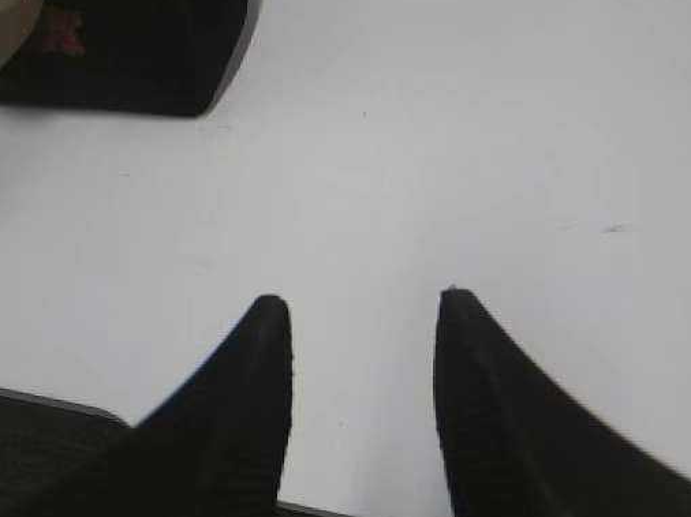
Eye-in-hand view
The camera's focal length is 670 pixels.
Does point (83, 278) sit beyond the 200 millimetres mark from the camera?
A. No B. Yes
B.
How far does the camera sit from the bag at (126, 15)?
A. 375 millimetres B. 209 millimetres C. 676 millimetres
A.
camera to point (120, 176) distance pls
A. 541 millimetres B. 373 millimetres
B.
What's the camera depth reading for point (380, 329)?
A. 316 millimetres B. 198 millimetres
A.
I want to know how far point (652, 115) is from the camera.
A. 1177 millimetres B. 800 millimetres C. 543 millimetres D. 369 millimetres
D.
